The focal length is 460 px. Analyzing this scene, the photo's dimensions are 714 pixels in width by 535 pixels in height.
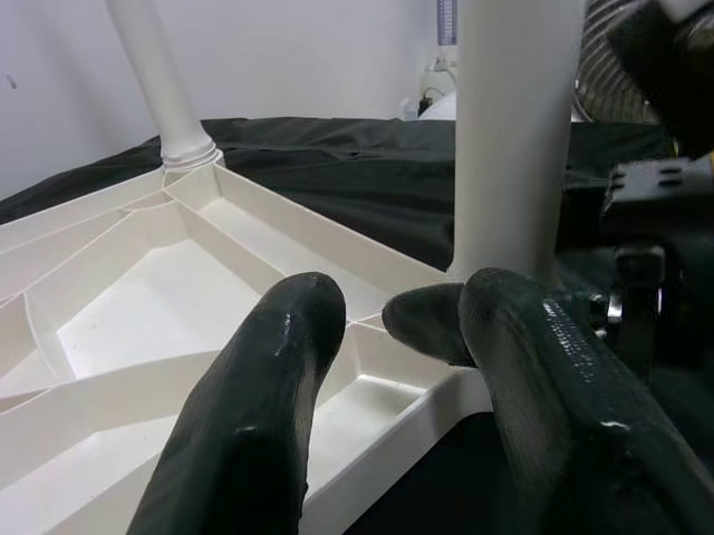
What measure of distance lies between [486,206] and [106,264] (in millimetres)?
262

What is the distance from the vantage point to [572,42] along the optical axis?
0.12m

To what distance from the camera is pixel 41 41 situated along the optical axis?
51.6 cm

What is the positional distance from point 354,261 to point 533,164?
0.14m

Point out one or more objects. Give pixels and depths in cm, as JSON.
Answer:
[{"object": "leg", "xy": [513, 123], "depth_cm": 13.0}]

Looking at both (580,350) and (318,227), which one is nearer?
(580,350)

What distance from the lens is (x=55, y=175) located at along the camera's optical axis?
1.646 ft

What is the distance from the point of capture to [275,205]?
0.32 m

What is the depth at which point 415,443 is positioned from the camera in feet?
0.53

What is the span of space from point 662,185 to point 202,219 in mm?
270

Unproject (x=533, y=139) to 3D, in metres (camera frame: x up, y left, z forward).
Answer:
(0.037, -0.050, 0.132)

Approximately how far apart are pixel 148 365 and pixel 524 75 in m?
0.18

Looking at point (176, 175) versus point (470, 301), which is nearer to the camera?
point (470, 301)

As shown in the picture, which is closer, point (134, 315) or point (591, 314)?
point (591, 314)

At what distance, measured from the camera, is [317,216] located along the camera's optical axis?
0.28 meters

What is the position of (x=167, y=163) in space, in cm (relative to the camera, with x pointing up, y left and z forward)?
(9.1, 16.8, 39.4)

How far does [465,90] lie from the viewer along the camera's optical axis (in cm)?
13.3

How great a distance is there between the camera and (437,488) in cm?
15.6
